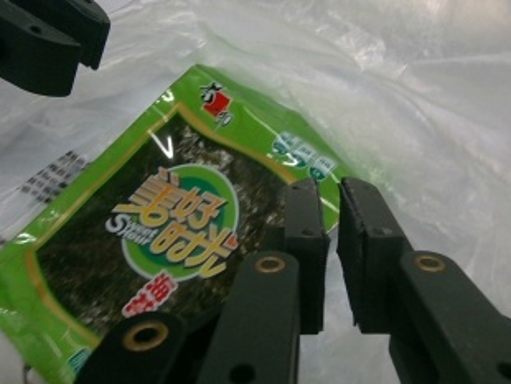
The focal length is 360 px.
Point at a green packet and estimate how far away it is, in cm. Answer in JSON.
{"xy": [137, 243], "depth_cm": 14.3}
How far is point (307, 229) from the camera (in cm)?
7.9
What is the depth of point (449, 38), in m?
0.19
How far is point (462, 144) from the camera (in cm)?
16.0
